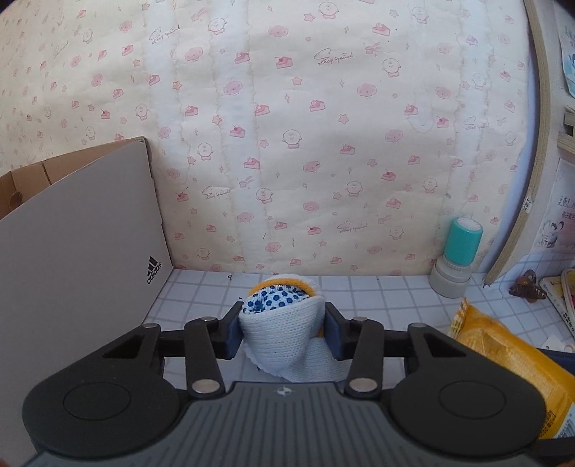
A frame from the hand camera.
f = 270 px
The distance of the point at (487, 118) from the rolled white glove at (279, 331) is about 19.1 centimetres.
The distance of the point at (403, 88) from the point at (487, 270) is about 19.2 centimetres.
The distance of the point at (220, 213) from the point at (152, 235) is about 5.5 centimetres.
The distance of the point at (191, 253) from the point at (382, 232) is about 15.7 centimetres.
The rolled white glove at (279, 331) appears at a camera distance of 11.0 centimetres.
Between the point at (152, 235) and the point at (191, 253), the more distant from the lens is the point at (191, 253).
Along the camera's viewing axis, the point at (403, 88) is 13.1 centimetres out.
